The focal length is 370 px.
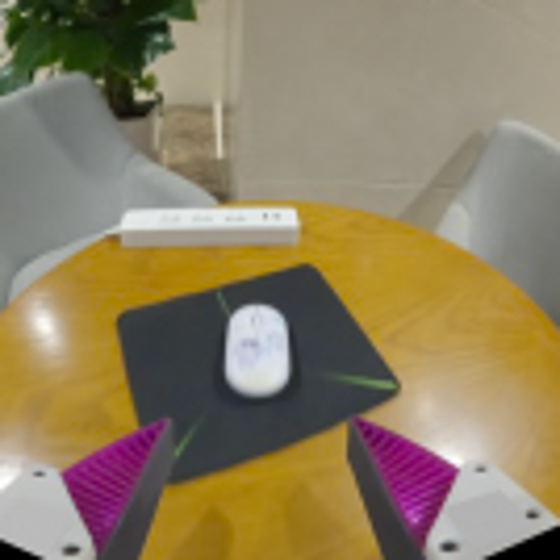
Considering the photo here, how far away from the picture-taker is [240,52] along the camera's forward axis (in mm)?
705

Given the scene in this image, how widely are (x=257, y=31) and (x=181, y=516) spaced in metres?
0.847

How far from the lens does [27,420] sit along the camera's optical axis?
26.8 centimetres

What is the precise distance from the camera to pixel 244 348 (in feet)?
1.073

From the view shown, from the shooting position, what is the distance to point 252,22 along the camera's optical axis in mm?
649

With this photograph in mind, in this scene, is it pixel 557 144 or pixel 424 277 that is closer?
pixel 424 277

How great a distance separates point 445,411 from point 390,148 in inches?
31.19

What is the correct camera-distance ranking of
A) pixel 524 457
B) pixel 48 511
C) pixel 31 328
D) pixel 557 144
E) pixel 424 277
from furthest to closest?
pixel 557 144 > pixel 424 277 > pixel 31 328 > pixel 524 457 > pixel 48 511

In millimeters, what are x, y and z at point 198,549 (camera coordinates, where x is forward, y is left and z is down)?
(217, 60, 205)

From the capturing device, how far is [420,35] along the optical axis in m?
0.702

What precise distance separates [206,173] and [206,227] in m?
1.916

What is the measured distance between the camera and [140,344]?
34.9cm

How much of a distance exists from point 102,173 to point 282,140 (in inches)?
19.71

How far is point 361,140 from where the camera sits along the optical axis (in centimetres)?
90.1

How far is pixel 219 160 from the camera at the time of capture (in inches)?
93.08

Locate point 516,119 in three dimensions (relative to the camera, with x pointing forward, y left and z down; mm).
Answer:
(894, -757, -513)

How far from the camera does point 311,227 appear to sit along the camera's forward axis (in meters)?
0.514

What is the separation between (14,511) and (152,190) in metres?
0.857

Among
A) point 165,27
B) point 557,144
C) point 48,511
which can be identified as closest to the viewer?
point 48,511

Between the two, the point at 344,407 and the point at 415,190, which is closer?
the point at 344,407

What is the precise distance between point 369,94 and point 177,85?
2.844 meters

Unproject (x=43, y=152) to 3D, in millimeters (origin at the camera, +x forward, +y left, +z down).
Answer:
(794, 634, -351)
